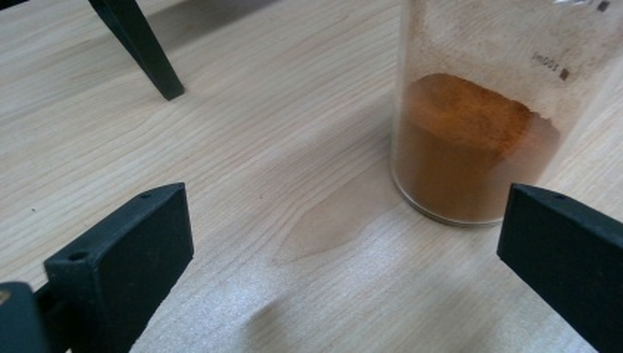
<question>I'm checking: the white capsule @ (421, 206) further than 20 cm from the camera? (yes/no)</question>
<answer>I can't find the white capsule in this picture.</answer>
